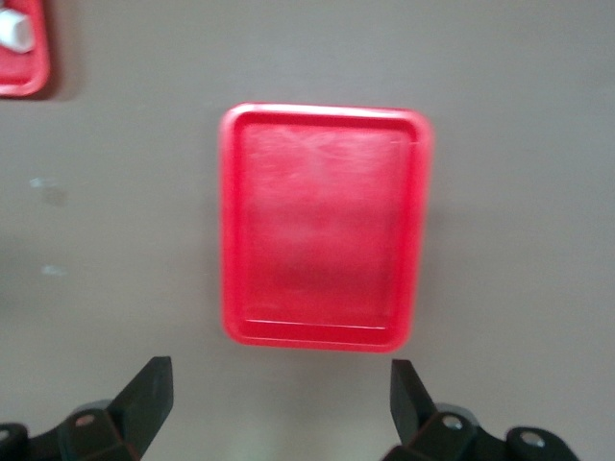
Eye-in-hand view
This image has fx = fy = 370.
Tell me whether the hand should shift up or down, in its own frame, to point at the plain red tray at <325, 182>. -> up
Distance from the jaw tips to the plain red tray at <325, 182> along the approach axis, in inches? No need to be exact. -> 14
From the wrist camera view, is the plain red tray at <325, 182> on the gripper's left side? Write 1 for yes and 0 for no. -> 0
